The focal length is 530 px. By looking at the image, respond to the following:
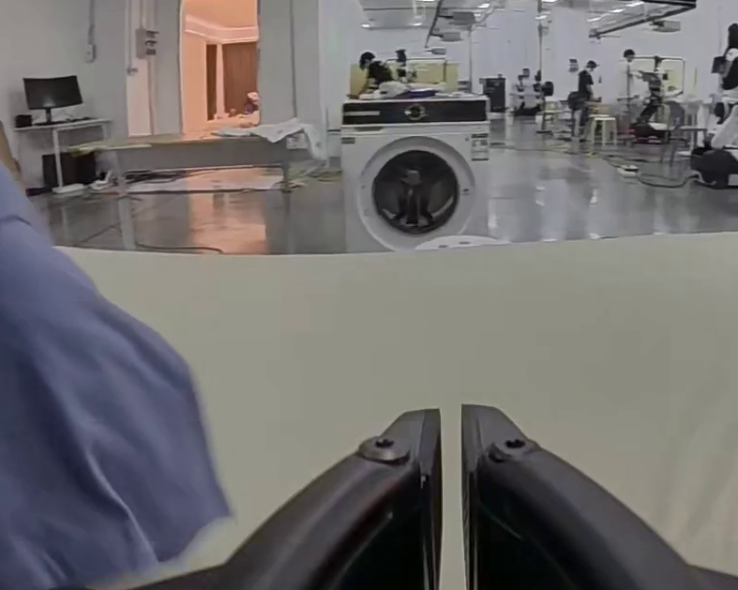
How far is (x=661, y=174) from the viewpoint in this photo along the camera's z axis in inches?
194.84

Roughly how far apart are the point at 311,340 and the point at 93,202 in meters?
5.132

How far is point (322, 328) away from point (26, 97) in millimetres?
5912

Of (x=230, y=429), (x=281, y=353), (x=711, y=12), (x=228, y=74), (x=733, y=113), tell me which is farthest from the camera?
(x=228, y=74)

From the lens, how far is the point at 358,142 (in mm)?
2023

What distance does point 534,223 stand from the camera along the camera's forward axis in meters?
3.442

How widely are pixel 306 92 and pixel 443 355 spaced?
6.699 meters

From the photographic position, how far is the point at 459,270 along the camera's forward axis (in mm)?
876

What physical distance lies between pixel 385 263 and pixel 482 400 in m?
0.471

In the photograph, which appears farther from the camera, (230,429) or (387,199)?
(387,199)

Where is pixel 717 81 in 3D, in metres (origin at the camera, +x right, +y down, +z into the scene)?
(3.314, -1.943, 4.019)

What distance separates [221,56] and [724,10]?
7069 mm

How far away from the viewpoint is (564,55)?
7164mm

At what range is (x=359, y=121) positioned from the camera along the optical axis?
1.997 meters

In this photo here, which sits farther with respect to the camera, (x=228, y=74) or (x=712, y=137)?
(x=228, y=74)

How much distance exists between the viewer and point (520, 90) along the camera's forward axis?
7.636m

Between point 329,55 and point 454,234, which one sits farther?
point 329,55

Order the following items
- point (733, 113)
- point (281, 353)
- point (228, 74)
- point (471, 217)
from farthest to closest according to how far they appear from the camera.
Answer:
point (228, 74), point (733, 113), point (471, 217), point (281, 353)

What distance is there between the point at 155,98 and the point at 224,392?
725.0 cm

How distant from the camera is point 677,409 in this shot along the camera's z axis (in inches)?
17.20

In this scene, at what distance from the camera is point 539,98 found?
741.6 cm

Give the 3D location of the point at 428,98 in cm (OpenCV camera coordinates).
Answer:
(22.1, -76.1, 197.0)

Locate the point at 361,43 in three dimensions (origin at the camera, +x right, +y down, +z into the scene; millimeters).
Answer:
(-208, -3914, 7752)
